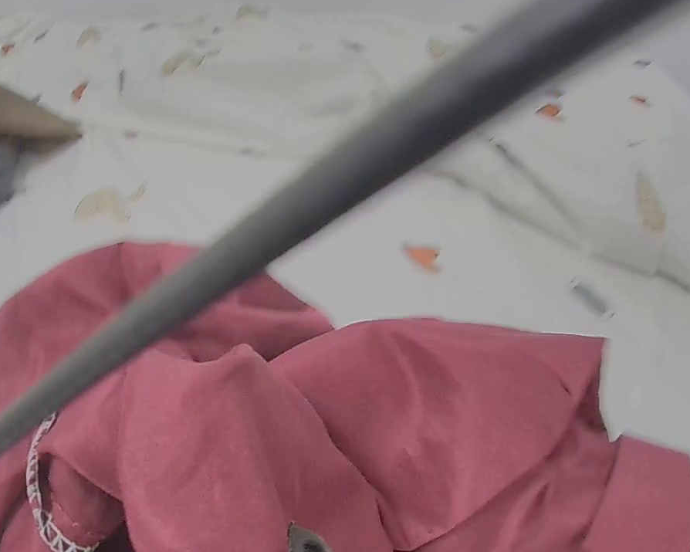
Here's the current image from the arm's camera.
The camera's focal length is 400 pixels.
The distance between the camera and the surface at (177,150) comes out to 18.0 inches.
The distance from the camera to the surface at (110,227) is 13.5 inches.
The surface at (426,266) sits 12.3 inches from the camera.
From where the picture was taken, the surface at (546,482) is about 6.7 inches away.
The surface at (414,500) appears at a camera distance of 5.8 inches.
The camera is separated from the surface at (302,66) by 17.1 inches.
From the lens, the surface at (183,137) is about 18.6 inches away.
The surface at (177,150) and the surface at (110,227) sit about 6.2 inches from each other.
